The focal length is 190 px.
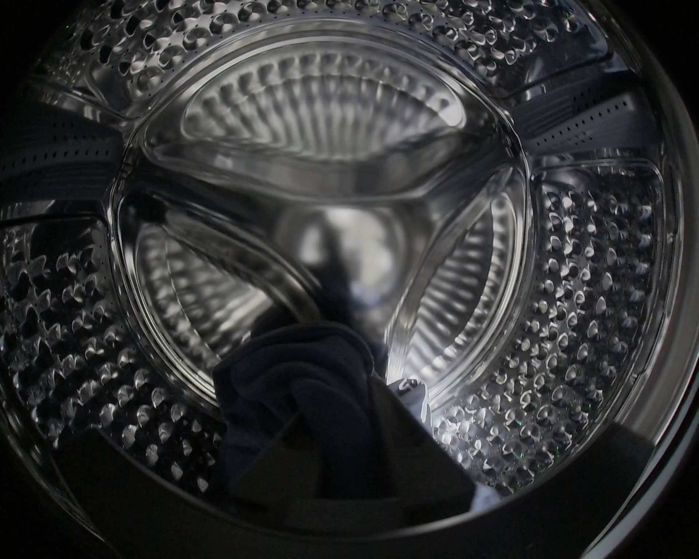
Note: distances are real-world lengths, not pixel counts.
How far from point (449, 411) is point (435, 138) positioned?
0.331m

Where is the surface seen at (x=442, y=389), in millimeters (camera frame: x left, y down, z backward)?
(-132, 157, -230)

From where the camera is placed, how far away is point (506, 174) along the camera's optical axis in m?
0.164

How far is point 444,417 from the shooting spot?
0.210m

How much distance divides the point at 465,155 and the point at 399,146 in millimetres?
76

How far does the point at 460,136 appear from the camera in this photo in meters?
0.147

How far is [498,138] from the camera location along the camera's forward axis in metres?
0.153

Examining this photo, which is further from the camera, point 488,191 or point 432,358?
point 432,358

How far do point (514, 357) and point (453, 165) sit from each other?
24.8cm

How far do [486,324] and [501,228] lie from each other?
0.133m

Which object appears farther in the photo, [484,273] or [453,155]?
[484,273]

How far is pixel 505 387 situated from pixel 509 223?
0.706 ft

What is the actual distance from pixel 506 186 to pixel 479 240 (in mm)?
77

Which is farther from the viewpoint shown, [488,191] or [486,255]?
[486,255]

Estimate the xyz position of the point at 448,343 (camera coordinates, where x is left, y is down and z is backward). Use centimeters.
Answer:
(-13.4, 8.7, -23.1)

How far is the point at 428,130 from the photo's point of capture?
13.9 cm

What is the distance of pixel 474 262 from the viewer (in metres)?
0.210

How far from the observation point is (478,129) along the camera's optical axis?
0.148 m

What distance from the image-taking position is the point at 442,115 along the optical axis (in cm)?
13.9

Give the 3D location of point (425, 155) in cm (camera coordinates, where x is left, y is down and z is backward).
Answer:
(-6.5, -10.7, -13.8)

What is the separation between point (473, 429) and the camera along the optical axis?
171mm
